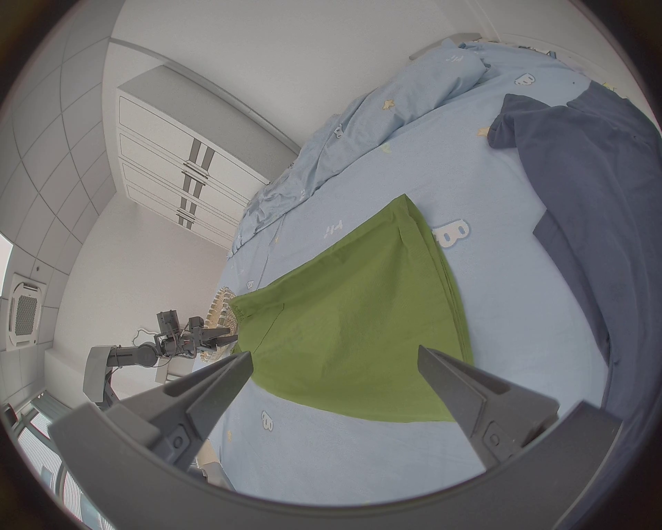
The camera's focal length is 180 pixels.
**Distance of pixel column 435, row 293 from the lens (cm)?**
17.1

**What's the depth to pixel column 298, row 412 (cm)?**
23.0

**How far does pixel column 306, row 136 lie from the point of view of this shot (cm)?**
133.1

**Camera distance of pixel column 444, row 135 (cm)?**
24.6

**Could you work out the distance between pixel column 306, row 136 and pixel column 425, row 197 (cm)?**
153.2

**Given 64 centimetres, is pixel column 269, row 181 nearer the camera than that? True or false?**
false

